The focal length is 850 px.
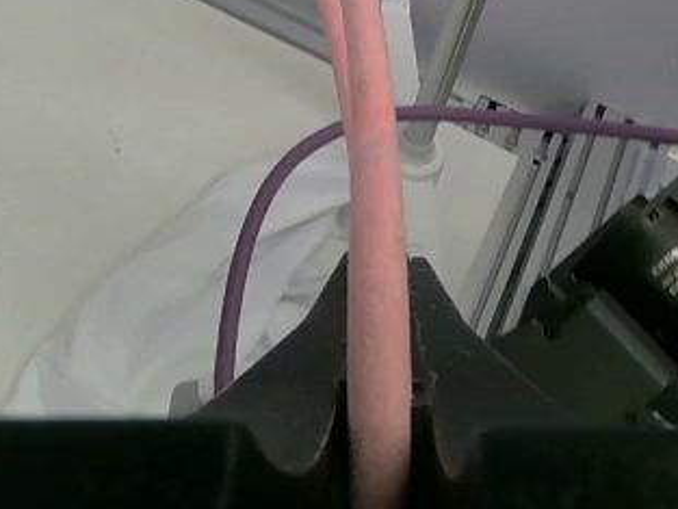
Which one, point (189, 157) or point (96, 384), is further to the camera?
point (189, 157)

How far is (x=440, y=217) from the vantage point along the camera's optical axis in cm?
70.0

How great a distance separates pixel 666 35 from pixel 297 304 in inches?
15.53

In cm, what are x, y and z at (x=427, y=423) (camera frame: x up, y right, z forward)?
(-1.5, 0.8, 7.9)

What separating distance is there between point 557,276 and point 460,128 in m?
0.436

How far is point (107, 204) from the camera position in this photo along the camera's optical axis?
65.3 centimetres

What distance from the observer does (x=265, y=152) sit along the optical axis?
0.701 metres

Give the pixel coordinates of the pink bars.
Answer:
(358, 76)

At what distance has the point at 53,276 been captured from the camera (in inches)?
24.33

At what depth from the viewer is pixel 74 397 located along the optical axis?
542mm

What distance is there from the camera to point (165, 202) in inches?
26.11

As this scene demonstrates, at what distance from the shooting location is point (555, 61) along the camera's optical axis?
30.44 inches

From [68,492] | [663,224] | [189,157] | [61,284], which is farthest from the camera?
[189,157]

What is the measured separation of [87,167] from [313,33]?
252 mm

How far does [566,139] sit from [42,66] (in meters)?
0.476

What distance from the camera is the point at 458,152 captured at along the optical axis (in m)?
0.737

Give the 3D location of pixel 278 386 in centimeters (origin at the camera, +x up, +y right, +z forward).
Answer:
(-1.3, -0.6, 9.0)

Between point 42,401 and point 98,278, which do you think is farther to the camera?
point 98,278
